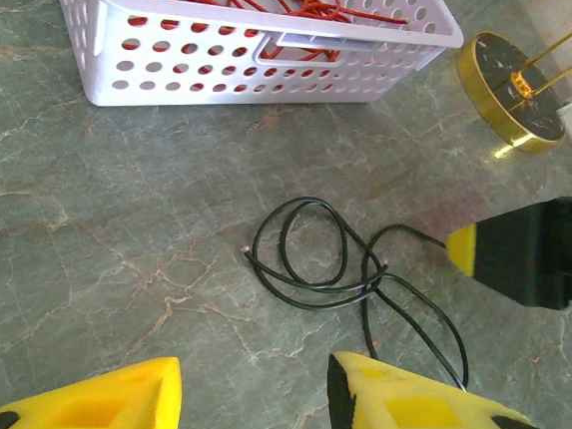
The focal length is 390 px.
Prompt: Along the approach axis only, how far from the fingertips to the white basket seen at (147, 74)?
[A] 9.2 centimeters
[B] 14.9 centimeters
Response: [B] 14.9 centimeters

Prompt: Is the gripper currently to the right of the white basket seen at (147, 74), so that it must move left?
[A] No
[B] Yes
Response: [B] Yes

